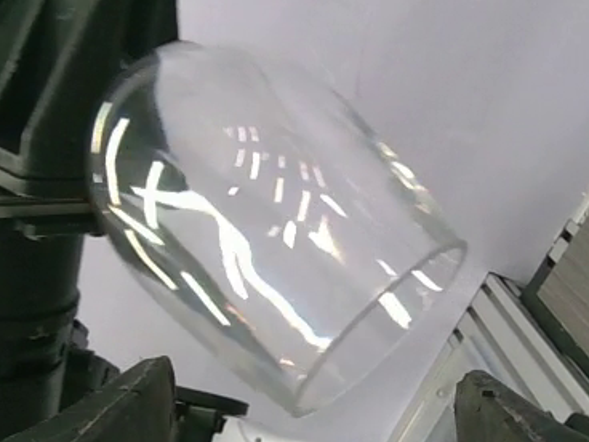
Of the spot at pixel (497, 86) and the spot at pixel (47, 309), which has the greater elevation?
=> the spot at pixel (47, 309)
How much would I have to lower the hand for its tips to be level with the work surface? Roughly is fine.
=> 341 millimeters
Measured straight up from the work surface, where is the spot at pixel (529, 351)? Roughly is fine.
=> 0 millimeters
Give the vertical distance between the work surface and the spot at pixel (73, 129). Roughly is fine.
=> 404 millimeters
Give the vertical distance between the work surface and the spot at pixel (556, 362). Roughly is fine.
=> 0 millimeters
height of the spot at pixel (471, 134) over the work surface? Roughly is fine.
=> 95 millimeters
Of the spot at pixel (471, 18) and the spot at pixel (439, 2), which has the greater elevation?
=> the spot at pixel (439, 2)
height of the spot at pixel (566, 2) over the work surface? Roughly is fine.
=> 74 millimeters
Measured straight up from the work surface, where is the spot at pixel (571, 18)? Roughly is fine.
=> 62 millimeters
